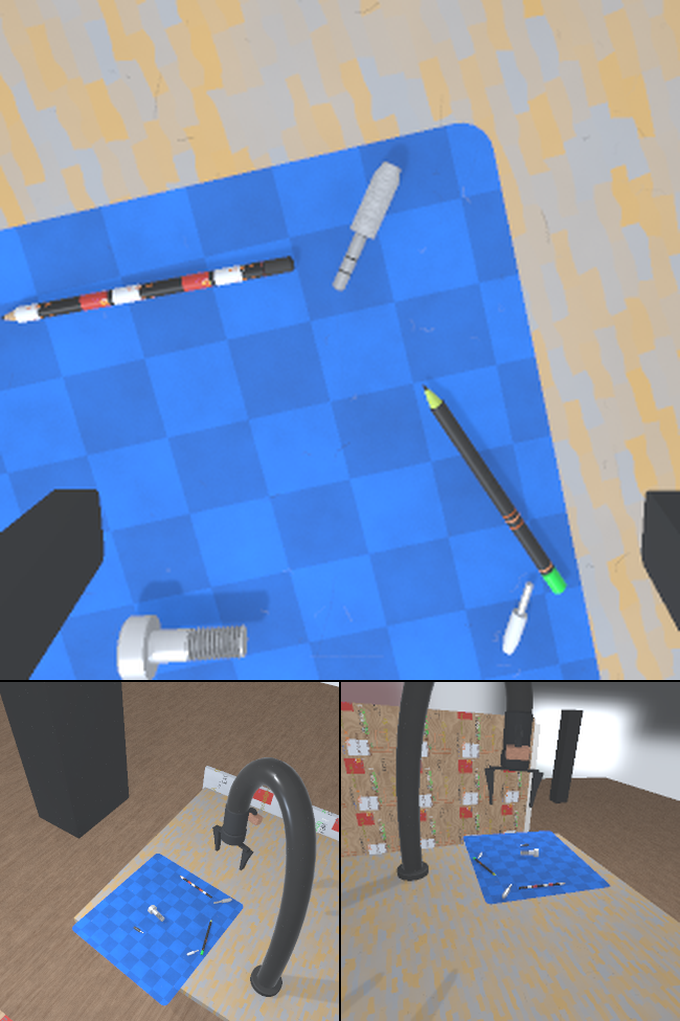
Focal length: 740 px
How far back from the lens is the bolt at (171, 645)? Reply in plain English. Relative to the camera, the bolt at (171, 645) sits at a depth of 0.400 m.
How far away does the pen at (152, 290) sit from the point where this was shot? Reply in plain English. The depth of the pen at (152, 290) is 0.367 m.
I need to know which of the spot at (156, 546) and the spot at (542, 100) is farther from the camera. Reply in plain English. Out of the spot at (156, 546) and the spot at (542, 100), the one further from the camera is the spot at (156, 546).
Say the depth of the spot at (283, 645). Reply in plain English. The image puts the spot at (283, 645) at a depth of 0.421 m.
what depth is the plug at (368, 218) at
Reply in plain English. Measured from the camera, the plug at (368, 218) is 0.348 m away.
So how far away from us is the spot at (463, 447) in this picture? Reply in plain English. From the lens, the spot at (463, 447) is about 0.379 m away.
Guess how far the spot at (80, 25) is from the lens. Reply in plain English. In this image, the depth of the spot at (80, 25) is roughly 0.344 m.
Roughly how far is the pen at (152, 290) from the spot at (283, 645) in the actual scene? Reply in plain English. The 3D distance between the pen at (152, 290) and the spot at (283, 645) comes to 0.207 m.
